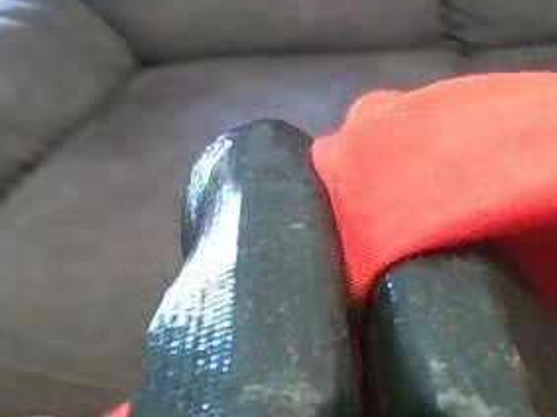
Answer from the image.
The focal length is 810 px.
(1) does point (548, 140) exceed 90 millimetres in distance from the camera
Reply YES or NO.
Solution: NO
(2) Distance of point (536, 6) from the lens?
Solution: 893 millimetres
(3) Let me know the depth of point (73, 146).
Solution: 883 millimetres
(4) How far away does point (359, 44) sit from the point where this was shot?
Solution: 962 millimetres
